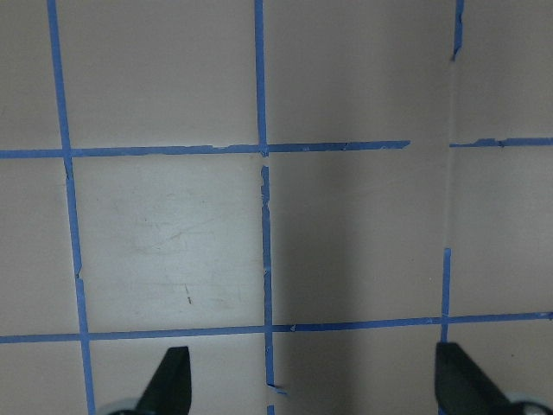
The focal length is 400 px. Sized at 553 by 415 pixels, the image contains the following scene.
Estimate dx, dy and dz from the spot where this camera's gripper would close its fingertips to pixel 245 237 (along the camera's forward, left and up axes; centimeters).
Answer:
(35.9, 5.5, 2.1)

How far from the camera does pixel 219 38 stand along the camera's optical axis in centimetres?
48.0

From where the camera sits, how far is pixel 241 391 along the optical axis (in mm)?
551

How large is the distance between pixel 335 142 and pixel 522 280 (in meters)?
0.322

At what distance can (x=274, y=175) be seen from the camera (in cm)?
50.9

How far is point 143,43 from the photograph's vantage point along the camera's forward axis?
47.7 cm

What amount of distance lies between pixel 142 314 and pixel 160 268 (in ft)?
0.221

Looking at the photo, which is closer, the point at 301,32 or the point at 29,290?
the point at 301,32

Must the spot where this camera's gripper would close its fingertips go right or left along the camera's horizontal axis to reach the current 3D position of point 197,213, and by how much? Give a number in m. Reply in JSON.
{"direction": "left", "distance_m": 0.116}

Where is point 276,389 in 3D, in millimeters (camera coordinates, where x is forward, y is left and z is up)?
(553, 4, -249)

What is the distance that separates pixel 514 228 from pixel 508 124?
13.9 cm

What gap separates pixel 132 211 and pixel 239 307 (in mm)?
186

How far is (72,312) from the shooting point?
0.523 metres

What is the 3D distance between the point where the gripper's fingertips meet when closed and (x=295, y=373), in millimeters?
427

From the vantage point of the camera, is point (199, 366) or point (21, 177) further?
point (199, 366)

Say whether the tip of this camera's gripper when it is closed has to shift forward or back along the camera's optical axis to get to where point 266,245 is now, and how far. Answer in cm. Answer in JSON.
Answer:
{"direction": "forward", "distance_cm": 36.2}

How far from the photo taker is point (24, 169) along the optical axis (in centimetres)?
49.2

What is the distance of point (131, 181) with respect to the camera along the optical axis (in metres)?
0.501

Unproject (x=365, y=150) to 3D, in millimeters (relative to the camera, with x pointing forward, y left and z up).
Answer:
(510, -109, 75)

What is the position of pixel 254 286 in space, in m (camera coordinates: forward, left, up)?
(0.530, 0.032, -0.102)

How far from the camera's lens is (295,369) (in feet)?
1.806

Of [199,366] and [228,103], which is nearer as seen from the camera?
[228,103]

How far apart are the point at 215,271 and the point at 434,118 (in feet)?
1.124

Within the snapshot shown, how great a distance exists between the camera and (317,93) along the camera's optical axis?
496 millimetres

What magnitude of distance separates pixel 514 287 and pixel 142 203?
511 millimetres
